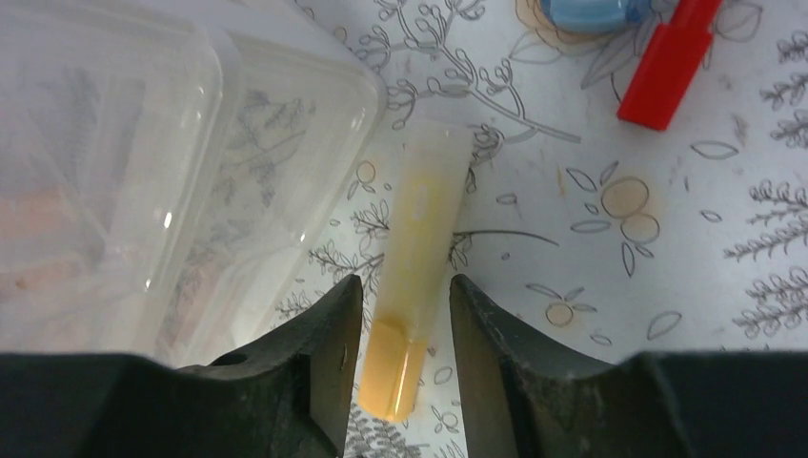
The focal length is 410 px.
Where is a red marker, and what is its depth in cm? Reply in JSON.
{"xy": [680, 43], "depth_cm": 9.9}
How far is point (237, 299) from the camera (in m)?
0.207
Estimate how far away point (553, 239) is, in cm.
13.3
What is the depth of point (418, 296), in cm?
14.8
